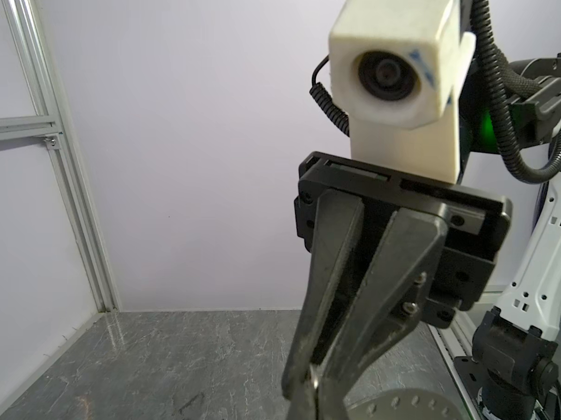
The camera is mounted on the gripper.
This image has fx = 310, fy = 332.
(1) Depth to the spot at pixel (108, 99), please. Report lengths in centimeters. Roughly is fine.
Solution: 67 cm
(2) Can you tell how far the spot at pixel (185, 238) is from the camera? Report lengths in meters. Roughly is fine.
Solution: 0.74 m
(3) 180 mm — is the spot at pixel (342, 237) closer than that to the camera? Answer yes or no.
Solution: yes
